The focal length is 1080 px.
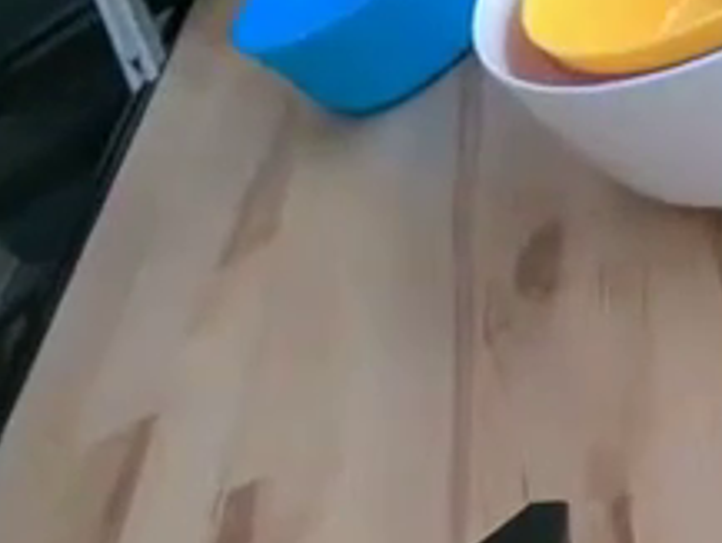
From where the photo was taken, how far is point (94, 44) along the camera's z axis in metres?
0.788

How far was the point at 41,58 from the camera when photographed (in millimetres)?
811

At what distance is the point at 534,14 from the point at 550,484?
0.135 m

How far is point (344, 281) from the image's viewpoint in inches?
15.14

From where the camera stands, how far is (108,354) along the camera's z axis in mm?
462

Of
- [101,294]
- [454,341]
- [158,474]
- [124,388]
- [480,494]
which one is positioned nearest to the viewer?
[480,494]

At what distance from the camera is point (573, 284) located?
0.991ft

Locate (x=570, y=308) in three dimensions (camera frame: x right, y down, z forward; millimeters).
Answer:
(58, 10, 296)

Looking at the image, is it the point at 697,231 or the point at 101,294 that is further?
the point at 101,294

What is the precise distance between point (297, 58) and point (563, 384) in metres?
0.211

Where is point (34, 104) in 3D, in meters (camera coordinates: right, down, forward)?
(-0.218, -0.114, 0.839)

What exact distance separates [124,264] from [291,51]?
138mm

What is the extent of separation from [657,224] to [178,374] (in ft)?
0.638

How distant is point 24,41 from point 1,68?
0.082 ft

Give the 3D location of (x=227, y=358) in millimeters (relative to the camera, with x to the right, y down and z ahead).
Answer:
(-44, 31, 398)

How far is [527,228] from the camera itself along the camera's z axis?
0.336 metres

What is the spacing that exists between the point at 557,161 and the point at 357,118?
140 mm

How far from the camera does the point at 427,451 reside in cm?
29.5

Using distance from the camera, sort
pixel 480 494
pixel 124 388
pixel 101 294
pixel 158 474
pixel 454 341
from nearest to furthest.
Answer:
pixel 480 494
pixel 454 341
pixel 158 474
pixel 124 388
pixel 101 294

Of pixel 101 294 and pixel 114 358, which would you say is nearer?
pixel 114 358

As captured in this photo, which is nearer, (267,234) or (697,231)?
(697,231)

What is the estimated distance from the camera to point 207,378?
1.308 feet

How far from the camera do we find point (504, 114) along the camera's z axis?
39.5 cm
